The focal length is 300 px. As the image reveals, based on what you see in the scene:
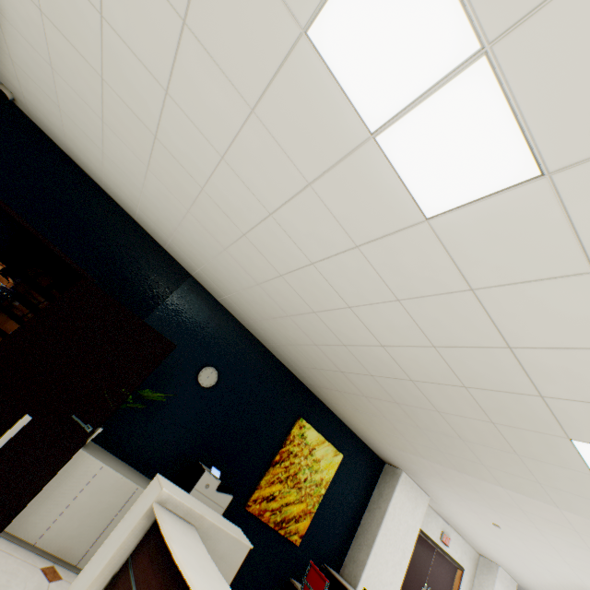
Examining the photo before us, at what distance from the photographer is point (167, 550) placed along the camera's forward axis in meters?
1.62

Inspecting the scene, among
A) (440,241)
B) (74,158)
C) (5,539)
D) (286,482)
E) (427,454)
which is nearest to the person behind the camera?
(440,241)

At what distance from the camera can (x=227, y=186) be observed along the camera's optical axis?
226cm

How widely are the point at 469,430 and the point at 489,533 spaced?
13.2 feet

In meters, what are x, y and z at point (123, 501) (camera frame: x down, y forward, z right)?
(2.13, 3.03, -1.76)

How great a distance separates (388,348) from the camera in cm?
262

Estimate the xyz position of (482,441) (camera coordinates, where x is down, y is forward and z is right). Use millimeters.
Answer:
(1423, 2873, 1827)

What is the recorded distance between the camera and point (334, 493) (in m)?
4.99

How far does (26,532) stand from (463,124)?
4.38 meters

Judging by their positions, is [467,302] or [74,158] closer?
[467,302]

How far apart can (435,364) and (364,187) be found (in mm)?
1595

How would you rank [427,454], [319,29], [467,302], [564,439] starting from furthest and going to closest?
[427,454], [564,439], [467,302], [319,29]

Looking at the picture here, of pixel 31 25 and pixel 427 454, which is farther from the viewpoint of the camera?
pixel 427 454

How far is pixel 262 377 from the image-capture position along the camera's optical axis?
4574 mm

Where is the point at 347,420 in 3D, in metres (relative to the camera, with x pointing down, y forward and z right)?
(2.17, 5.09, 0.90)

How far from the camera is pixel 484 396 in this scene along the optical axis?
91.9 inches

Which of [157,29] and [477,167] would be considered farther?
[157,29]

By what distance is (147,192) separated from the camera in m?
3.10

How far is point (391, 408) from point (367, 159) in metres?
3.07

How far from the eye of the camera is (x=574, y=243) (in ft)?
3.99

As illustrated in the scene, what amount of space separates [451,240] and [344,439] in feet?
15.4

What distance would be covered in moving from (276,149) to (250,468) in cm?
427

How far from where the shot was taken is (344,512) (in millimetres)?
5051
